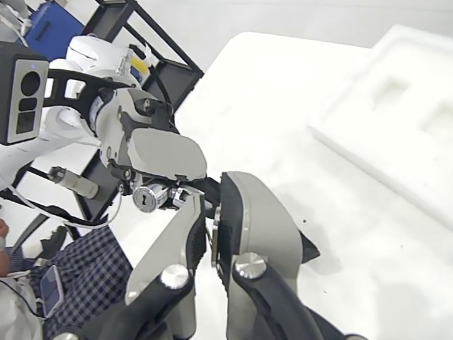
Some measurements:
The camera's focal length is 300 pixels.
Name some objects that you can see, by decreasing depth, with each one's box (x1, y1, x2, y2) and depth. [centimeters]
blue storage bin: [25, 2, 83, 61], 170.2 cm
smartphone: [39, 265, 64, 319], 84.8 cm

